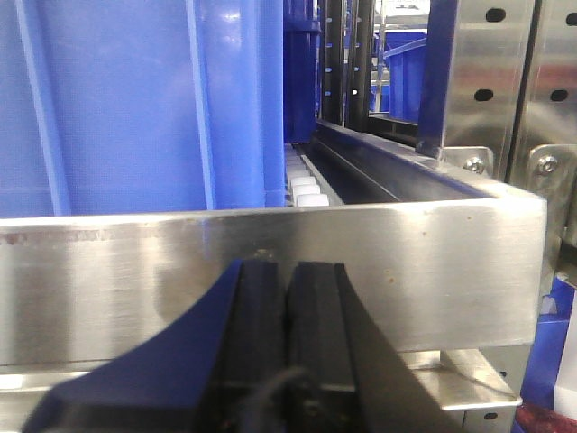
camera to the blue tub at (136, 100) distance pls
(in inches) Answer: 7.8
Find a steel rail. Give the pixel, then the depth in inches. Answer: (433, 262), 7.8 in
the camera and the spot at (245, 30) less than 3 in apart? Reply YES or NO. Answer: NO
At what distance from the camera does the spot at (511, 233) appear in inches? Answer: 7.9
